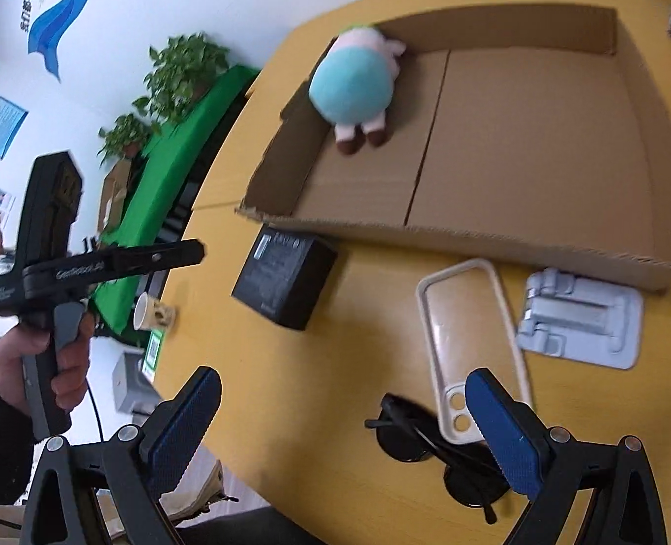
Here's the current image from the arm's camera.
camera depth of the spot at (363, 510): 8 in.
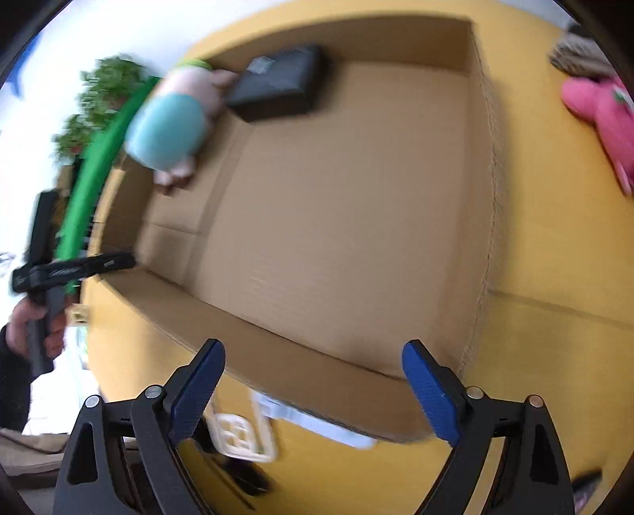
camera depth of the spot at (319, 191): 8 in.
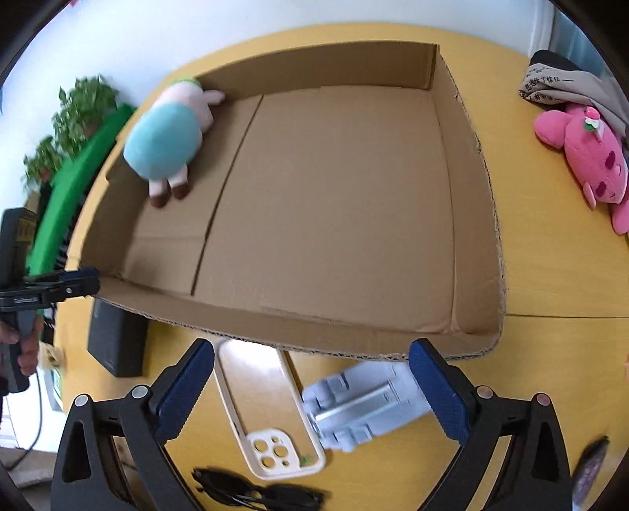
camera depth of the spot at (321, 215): 9 in.
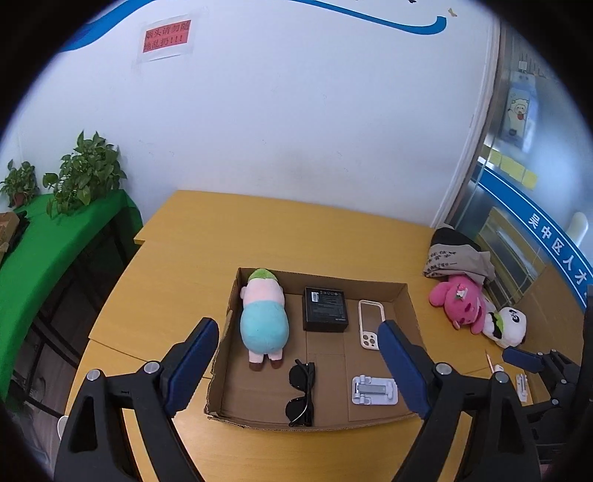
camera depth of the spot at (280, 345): 16 in.
